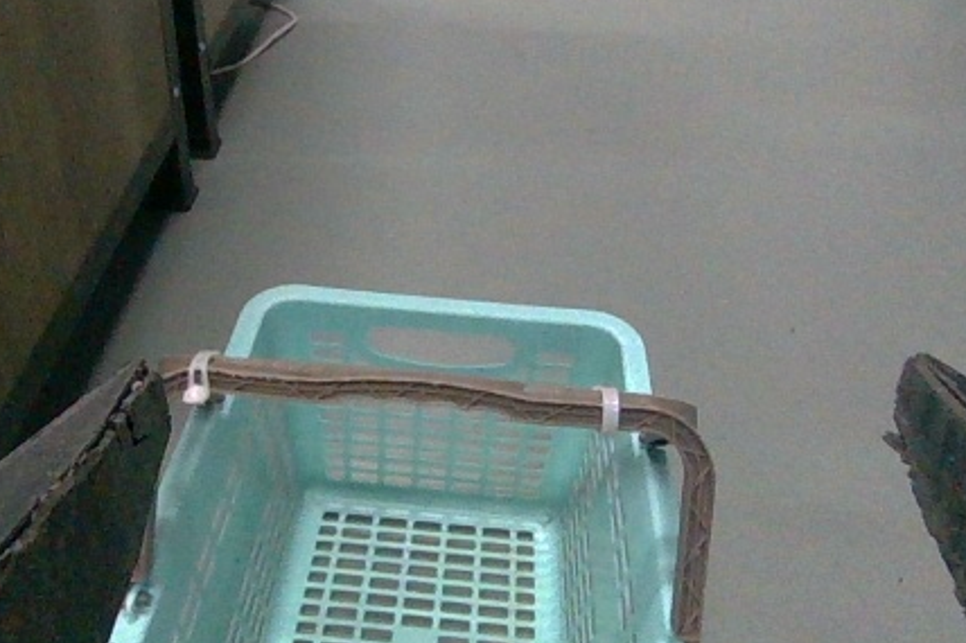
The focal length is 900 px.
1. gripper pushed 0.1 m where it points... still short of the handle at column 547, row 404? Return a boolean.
true
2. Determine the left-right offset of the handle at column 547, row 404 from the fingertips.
right: 4.4 cm
